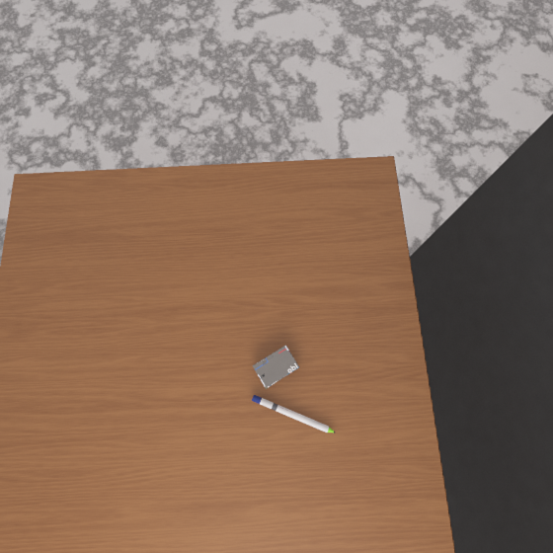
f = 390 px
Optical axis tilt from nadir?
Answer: 16°
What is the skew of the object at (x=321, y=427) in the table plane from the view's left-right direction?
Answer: 22°
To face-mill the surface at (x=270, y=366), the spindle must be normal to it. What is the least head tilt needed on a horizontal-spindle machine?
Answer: 90°
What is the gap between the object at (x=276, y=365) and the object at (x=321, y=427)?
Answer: 1.6 cm
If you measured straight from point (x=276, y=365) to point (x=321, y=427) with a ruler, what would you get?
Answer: 11.9 cm
